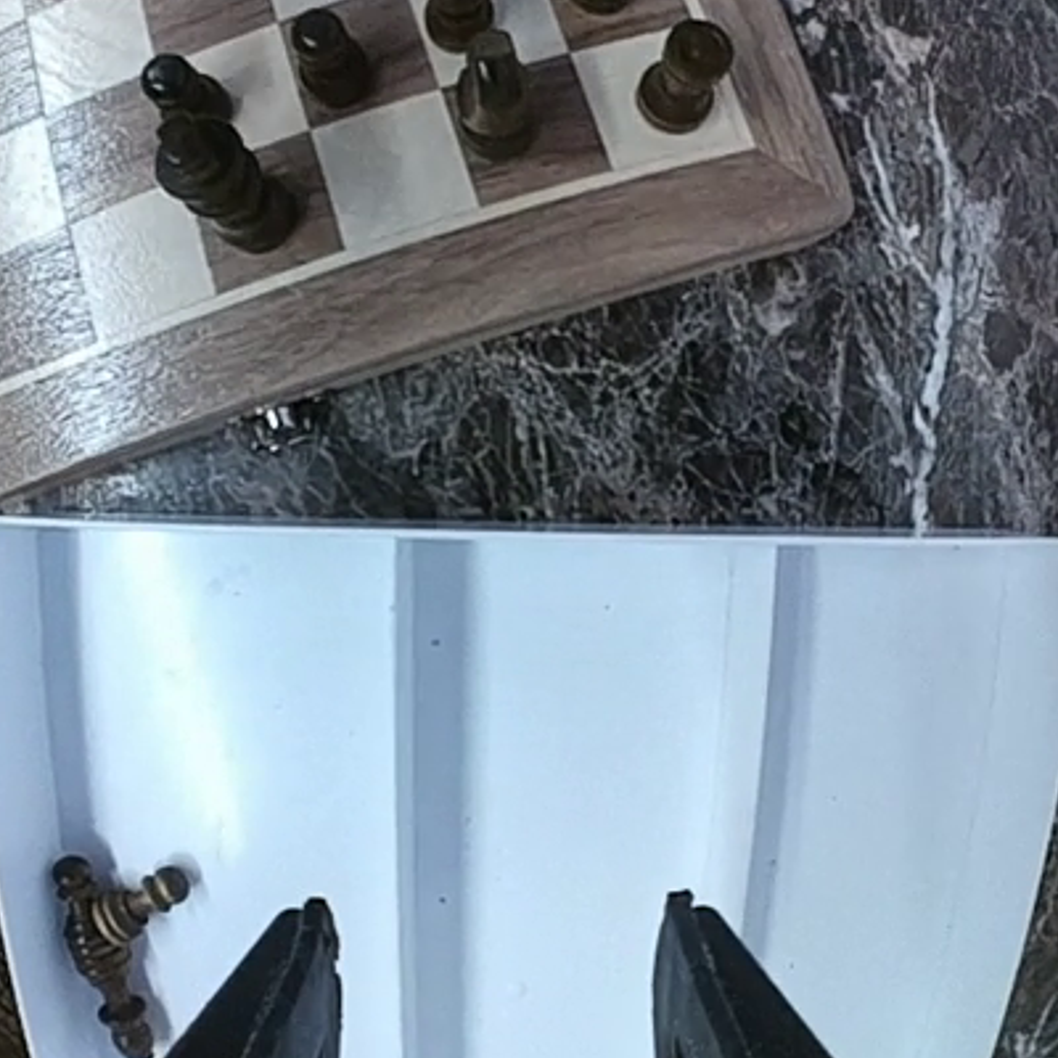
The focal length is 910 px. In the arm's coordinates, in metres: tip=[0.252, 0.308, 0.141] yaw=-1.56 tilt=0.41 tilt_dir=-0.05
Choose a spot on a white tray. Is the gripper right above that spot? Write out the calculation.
White tray: pixel (485, 741)
Where the gripper would land: (486, 684)
Error right in the picture ≈ 0.000 m
Error up in the picture ≈ -0.015 m
Picture right, in the arm's axes = (cos(yaw), sin(yaw)) = (cos(-1.56), sin(-1.56)) = (0.011, -1.000)
Picture up, in the arm's axes = (-sin(yaw), cos(yaw)) = (1.000, 0.011)
Move = error right × picture right + error up × picture up = 0.000 × (0.011, -1.000) + (-0.015) × (1.000, 0.011) = (-0.015, 0.000) m
Target = tip + move = (0.252, 0.308) + (-0.015, 0.000) = (0.237, 0.308) m
Distance to move = √((-0.015)² + 0.000²) = 0.015 m
Lined up (within 0.02 m)? 0.015 < 0.02, so yes
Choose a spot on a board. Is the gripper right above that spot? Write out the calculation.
Board: pixel (46, 324)
Where the gripper would land: (486, 684)
Error right in the picture ≈ -0.102 m
Error up in the picture ≈ 0.088 m
Picture right, in the arm's axes = (cos(yaw), sin(yaw)) = (cos(-1.56), sin(-1.56)) = (0.011, -1.000)
Picture up, in the arm's axes = (-sin(yaw), cos(yaw)) = (1.000, 0.011)
Move = error right × picture right + error up × picture up = -0.102 × (0.011, -1.000) + 0.088 × (1.000, 0.011) = (0.087, 0.103) m
Target = tip + move = (0.252, 0.308) + (0.087, 0.103) = (0.339, 0.411) m
Distance to move = √(0.087² + 0.103²) = 0.135 m
Lined up (within 0.02 m)? 0.135 ≥ 0.02, so no
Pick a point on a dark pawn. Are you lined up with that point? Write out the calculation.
Dark pawn: pixel (673, 93)
Where the gripper would land: (486, 684)
Error right in the picture ≈ 0.039 m
Error up in the picture ≈ 0.132 m
Picture right, in the arm's axes = (cos(yaw), sin(yaw)) = (cos(-1.56), sin(-1.56)) = (0.011, -1.000)
Picture up, in the arm's axes = (-sin(yaw), cos(yaw)) = (1.000, 0.011)
Move = error right × picture right + error up × picture up = 0.039 × (0.011, -1.000) + 0.132 × (1.000, 0.011) = (0.132, -0.038) m
Target = tip + move = (0.252, 0.308) + (0.132, -0.038) = (0.384, 0.270) m
Distance to move = √(0.132² + (-0.038)²) = 0.137 m
Lined up (within 0.02 m)? 0.137 ≥ 0.02, so no
